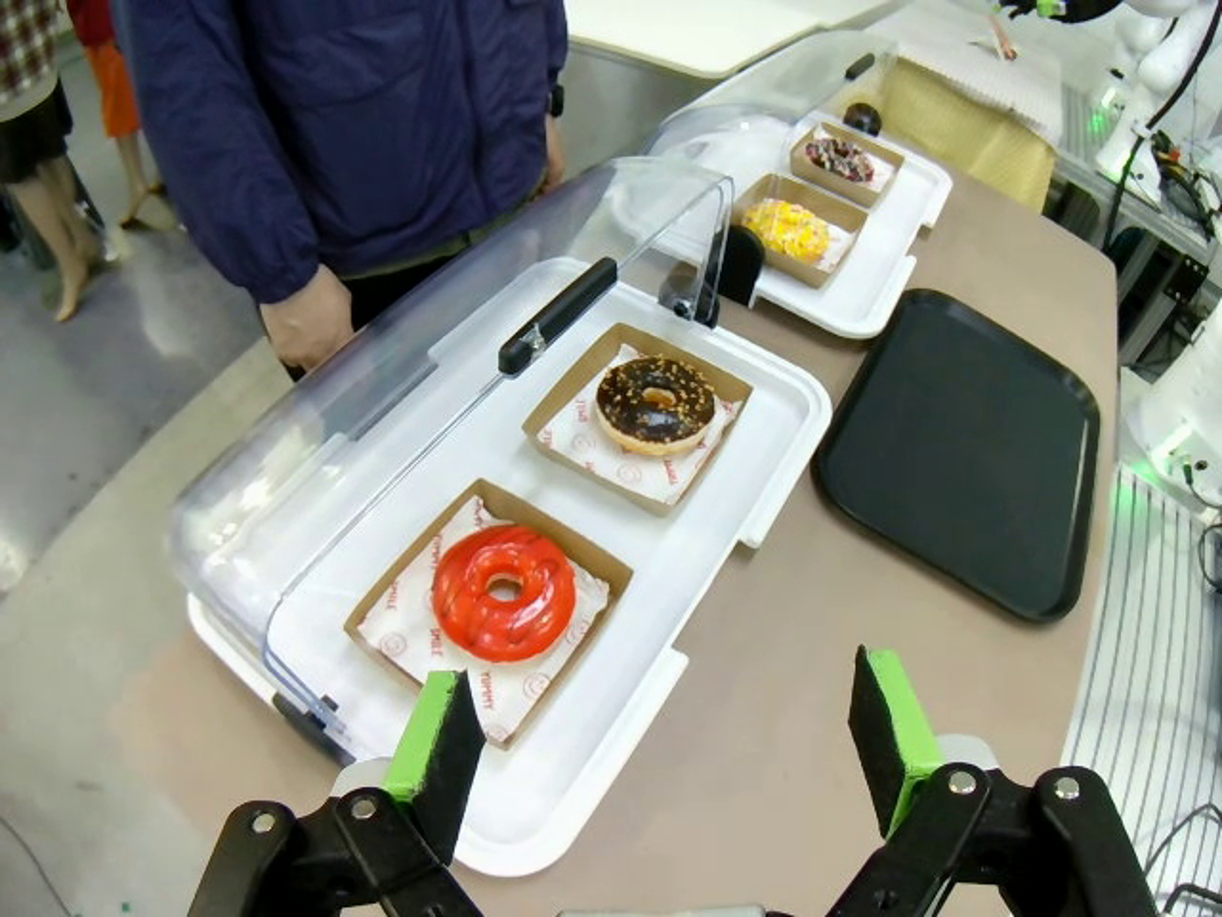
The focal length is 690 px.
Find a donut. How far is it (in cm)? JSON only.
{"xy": [493, 629], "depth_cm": 40.5}
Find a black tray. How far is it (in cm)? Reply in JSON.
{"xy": [961, 444], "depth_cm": 58.5}
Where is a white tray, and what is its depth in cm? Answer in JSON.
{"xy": [537, 791], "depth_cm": 38.1}
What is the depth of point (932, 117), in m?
1.474
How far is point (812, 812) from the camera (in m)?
0.392
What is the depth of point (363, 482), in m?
0.306
